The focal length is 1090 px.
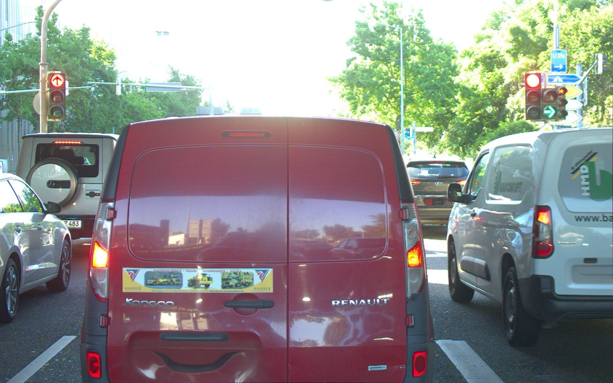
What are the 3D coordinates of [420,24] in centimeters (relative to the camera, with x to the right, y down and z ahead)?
(766, -1073, 7254)

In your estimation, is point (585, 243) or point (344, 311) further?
point (585, 243)

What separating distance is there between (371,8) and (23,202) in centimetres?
6611

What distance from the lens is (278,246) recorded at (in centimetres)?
510

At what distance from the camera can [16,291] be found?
33.5 ft

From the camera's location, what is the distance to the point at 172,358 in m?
5.04

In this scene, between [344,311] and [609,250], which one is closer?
[344,311]

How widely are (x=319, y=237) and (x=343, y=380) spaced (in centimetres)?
68

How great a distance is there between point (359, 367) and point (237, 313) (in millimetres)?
621

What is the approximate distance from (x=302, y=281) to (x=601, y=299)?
3.86 m

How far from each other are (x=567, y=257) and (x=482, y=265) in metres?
2.36

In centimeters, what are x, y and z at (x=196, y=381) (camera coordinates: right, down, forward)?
(-50, 89, 506)

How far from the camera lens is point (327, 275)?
509 centimetres

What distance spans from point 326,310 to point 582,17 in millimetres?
69772

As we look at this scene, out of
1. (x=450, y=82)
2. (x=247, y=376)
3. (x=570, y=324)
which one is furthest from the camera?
(x=450, y=82)

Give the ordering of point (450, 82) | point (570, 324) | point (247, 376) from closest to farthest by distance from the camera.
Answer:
point (247, 376) < point (570, 324) < point (450, 82)

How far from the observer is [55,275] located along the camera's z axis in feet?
39.0

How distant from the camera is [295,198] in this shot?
16.7 ft

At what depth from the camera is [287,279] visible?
16.6ft

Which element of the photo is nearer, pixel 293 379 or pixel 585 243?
pixel 293 379

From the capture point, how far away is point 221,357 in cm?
513

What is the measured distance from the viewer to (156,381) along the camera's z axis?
16.6 ft

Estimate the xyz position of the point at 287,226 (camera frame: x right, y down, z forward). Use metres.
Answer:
(-0.08, 0.18, 5.10)
